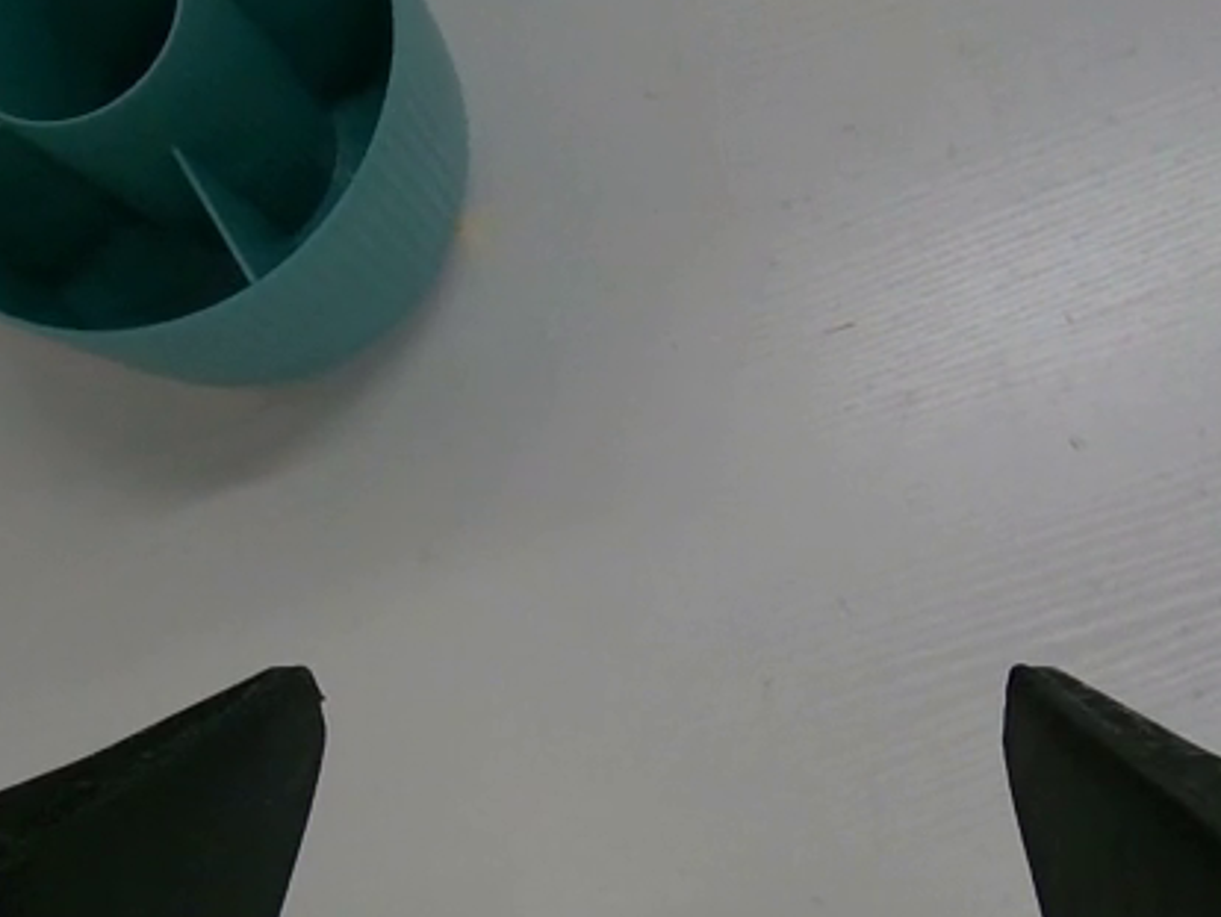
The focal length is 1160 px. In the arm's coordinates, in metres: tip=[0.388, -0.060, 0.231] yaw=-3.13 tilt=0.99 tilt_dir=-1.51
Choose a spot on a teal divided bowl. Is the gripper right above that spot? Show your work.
Teal divided bowl: at (154, 113)
Going straight down, the gripper lands at: (734, 684)
Gap right in the image ~ -0.130 m
Gap up in the image ~ 0.137 m
Image right, in the arm's axes = (cos(yaw), sin(yaw)) = (cos(-3.13), sin(-3.13)) = (-1.000, -0.012)
Image up, in the arm's axes = (-sin(yaw), cos(yaw)) = (0.012, -1.000)
Move = gap right * image right + gap up * image up = -0.130 * (-1.000, -0.012) + 0.137 * (0.012, -1.000) = (0.132, -0.135) m
New position = tip + move = (0.388, -0.060) + (0.132, -0.135) = (0.520, -0.195) m
Distance to move = sqrt(0.132**2 + (-0.135)**2) = 0.189 m
Lined up (within 0.02 m)? 0.189 >= 0.02, so no
